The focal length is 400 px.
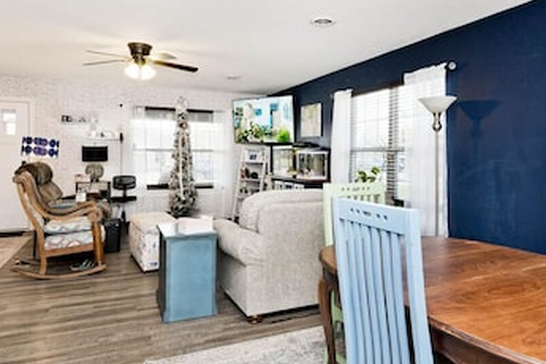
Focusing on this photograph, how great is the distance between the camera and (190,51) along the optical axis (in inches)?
172

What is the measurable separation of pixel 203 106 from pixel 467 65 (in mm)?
4916

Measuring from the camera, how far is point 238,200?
7.10 m

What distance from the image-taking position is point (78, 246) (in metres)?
4.45

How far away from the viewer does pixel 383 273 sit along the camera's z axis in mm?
1271

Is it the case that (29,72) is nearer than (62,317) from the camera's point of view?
No

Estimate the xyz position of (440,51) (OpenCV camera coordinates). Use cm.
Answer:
(158, -123, 360)

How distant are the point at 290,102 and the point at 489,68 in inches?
134

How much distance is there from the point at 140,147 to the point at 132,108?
673 mm

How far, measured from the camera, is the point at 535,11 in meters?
2.75

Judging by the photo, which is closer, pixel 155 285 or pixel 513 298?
pixel 513 298

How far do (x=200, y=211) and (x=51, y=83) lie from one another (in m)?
3.11

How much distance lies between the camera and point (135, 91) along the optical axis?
6752 mm

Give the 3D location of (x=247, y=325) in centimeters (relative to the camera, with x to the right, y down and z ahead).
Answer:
(-17, 103, 302)

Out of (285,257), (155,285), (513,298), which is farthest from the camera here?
(155,285)

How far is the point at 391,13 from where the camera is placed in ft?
10.2

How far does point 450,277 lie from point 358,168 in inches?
134

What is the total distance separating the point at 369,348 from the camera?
145 cm

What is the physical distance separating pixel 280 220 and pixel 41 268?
106 inches

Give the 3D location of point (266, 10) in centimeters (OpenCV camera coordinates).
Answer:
(-4, -136, 309)

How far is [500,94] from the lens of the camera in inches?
120

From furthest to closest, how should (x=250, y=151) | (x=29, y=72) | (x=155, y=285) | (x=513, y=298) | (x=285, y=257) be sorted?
(x=250, y=151) → (x=29, y=72) → (x=155, y=285) → (x=285, y=257) → (x=513, y=298)

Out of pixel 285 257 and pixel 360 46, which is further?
pixel 360 46
